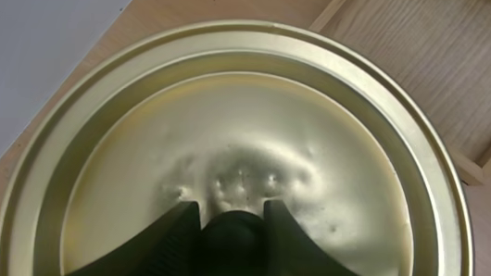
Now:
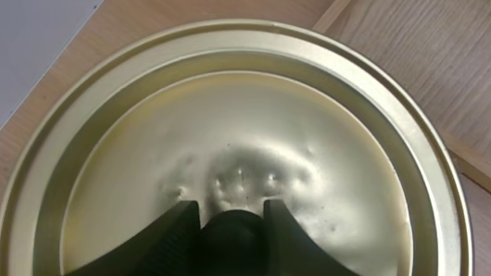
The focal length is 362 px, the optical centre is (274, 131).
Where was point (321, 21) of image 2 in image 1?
[314, 25]
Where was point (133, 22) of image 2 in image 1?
[154, 23]
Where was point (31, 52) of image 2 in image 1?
[66, 47]
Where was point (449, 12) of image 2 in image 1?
[427, 19]
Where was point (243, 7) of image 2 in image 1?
[248, 12]
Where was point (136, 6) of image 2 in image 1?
[156, 9]
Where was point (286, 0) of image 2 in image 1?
[286, 6]
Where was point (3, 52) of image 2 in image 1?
[42, 46]
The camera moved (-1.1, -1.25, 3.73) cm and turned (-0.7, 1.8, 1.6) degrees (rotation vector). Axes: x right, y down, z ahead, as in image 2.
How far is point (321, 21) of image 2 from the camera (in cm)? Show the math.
Match in image 1: (314, 25)
Lens distortion: small
Without the rotation = (314, 25) rotated by (0.7, -1.8, -1.6) degrees = (300, 20)
Parallax in x = 300 - 321 = -21 px
Pixels from centre = 300 - 274 = 26 px
Depth = (focal length * move right - pixels from centre * move ahead) / parallax = (362 * (-1.1) - 26 * 3.73) / (-21) = (-398.2 - 96.98) / (-21) = -495.18 / (-21) = 23.6 cm
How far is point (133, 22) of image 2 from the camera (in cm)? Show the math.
Match in image 1: (154, 23)
Lens distortion: small
Without the rotation = (154, 23) rotated by (0.7, -1.8, -1.6) degrees = (138, 21)
Parallax in x = 138 - 133 = 5 px, too small to triangulate
Depth ~ 26.9 cm
